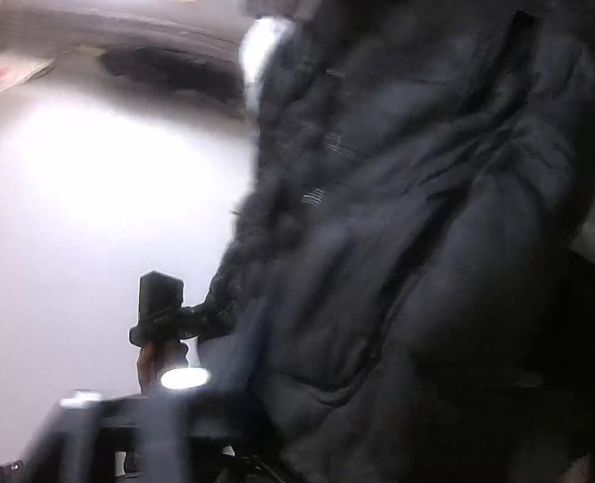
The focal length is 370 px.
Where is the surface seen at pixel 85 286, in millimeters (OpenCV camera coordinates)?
(-730, 164, 1114)

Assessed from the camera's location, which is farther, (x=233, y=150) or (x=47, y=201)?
(x=233, y=150)

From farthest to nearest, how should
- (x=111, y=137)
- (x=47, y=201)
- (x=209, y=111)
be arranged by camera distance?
(x=209, y=111)
(x=111, y=137)
(x=47, y=201)

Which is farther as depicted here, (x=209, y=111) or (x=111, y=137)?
(x=209, y=111)

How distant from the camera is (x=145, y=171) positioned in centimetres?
174.8

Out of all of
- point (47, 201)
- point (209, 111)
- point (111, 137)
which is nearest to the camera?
point (47, 201)

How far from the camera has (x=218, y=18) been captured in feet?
7.228

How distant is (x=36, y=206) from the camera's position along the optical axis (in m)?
1.243

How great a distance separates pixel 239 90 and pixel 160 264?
5.216ft

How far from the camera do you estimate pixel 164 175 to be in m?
1.789

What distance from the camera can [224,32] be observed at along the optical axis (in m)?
2.287

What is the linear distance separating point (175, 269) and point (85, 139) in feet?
3.237

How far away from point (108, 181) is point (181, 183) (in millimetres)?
386

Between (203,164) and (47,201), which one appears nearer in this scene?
(47,201)

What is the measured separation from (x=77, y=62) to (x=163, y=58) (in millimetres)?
720

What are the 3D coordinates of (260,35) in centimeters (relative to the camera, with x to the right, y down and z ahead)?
(-17.9, -84.8, 136.9)

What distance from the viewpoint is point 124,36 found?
2.115 m

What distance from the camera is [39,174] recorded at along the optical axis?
1377 mm

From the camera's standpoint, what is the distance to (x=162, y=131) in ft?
6.889

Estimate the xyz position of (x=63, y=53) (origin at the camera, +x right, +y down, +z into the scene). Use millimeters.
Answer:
(-1797, -1312, 2079)

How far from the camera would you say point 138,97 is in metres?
2.248

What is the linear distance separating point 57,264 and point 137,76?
5.503 ft

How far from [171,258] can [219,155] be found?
951 mm
